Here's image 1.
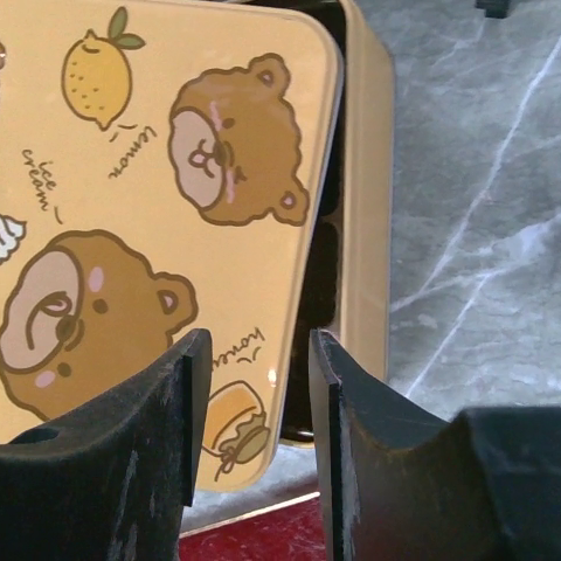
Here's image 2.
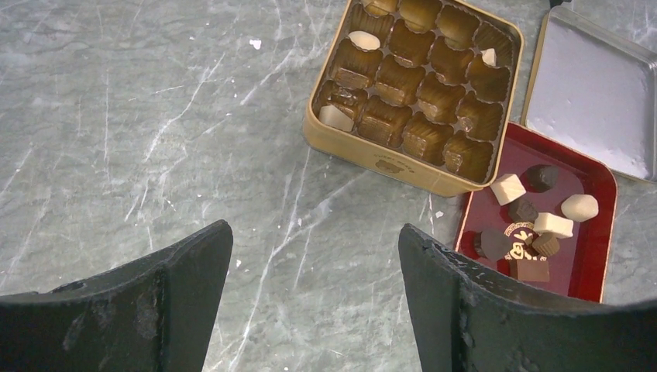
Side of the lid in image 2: right.
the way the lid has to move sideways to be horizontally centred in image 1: right.
